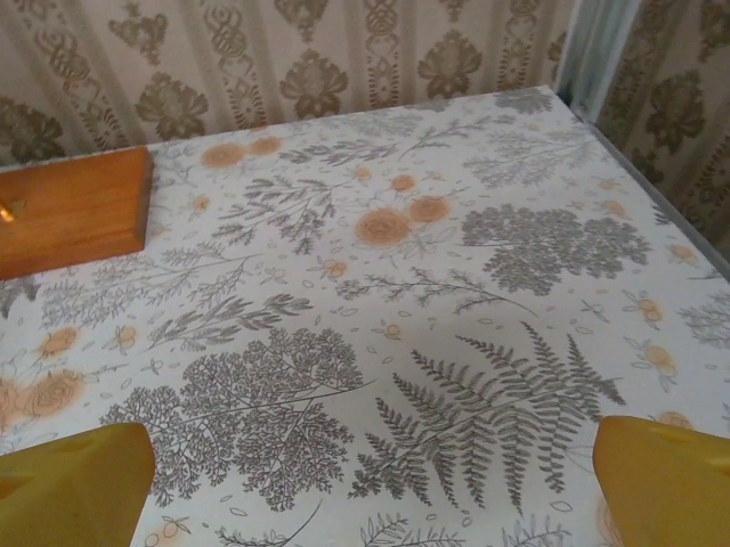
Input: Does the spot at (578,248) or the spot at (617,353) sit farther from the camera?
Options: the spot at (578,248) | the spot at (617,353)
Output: the spot at (578,248)
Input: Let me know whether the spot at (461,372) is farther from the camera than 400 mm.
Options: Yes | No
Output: No
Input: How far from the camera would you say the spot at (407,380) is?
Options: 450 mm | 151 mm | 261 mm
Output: 261 mm
